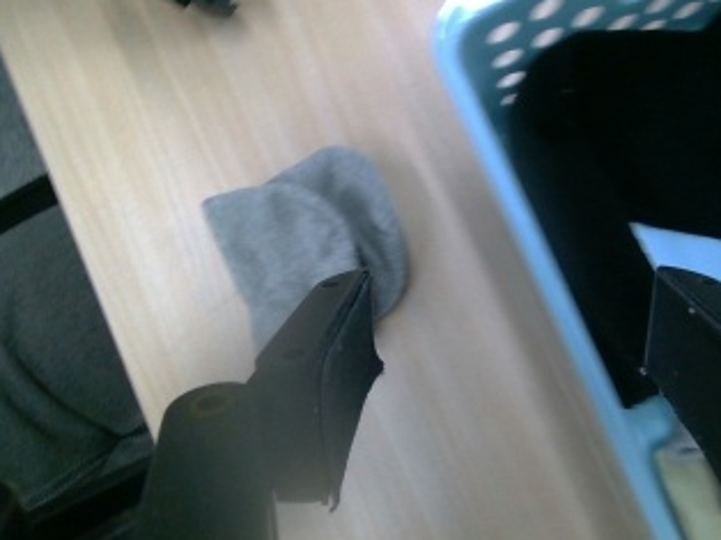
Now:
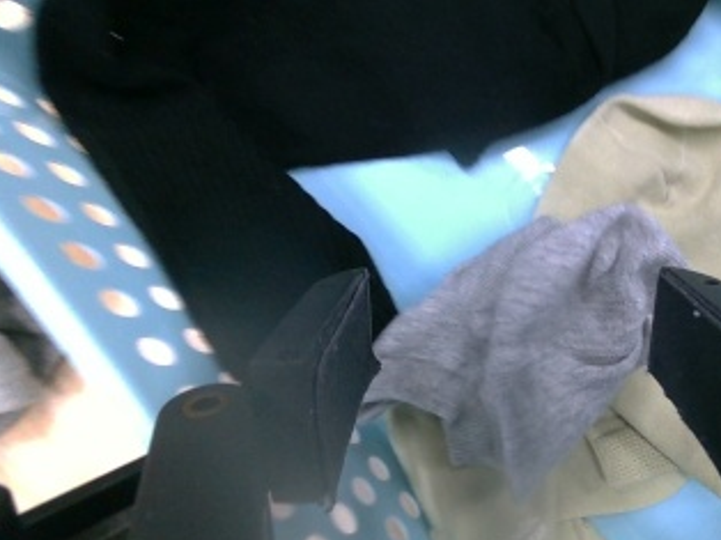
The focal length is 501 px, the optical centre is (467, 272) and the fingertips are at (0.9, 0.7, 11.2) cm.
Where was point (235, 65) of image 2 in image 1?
[616, 125]
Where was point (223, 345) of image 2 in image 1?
[601, 348]
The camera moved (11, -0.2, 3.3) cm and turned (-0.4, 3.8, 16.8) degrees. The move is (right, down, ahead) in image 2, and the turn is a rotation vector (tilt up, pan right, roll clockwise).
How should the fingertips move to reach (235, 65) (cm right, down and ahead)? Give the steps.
Same point in image 1: (616, 125)
Lens distortion: small
Corrected for the turn = (616, 125) rotated by (0.4, -3.8, -16.8) degrees = (533, 92)
Parallax in x = 533 - 235 = 298 px
Pixels from centre = 533 - 467 = 66 px
Depth = (focal length * move right - pixels from centre * move ahead) / parallax = (501 * 11 - 66 * 3.3) / 298 = (5511 - 217.8) / 298 = 5293.2 / 298 = 17.8 cm
Right of the camera = (x - centre x) * depth / focal length = (235 - 467) * 17.8 / 501 = -8.2 cm
Down from the camera = (y - centre y) * depth / focal length = (65 - 272) * 17.8 / 501 = -7.4 cm
From the fingertips = (right, down, depth) - fingertips = (-8.2, -7.4, 17.8) - (0.9, 0.7, 11.2) = (-9.1, -8.1, 6.6) cm
If I closed now, would that point be between the fingertips? no
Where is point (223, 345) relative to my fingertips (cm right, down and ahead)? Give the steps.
Same point in image 1: (601, 348)
Lens distortion: small
Corrected for the turn = (601, 348) rotated by (0.4, -3.8, -16.8) degrees = (582, 307)
Parallax in x = 582 - 223 = 359 px
Pixels from centre = 582 - 467 = 115 px
Depth = (focal length * move right - pixels from centre * move ahead) / parallax = (501 * 11 - 115 * 3.3) / 359 = (5511 - 379.5) / 359 = 5131.5 / 359 = 14.3 cm
Right of the camera = (x - centre x) * depth / focal length = (223 - 467) * 14.3 / 501 = -7.0 cm
Down from the camera = (y - centre y) * depth / focal length = (345 - 272) * 14.3 / 501 = 2.1 cm
From the fingertips = (right, down, depth) - fingertips = (-7.0, 2.1, 14.3) - (0.9, 0.7, 11.2) = (-7.9, 1.4, 3.1) cm
If I closed now, would that point be between the fingertips? no
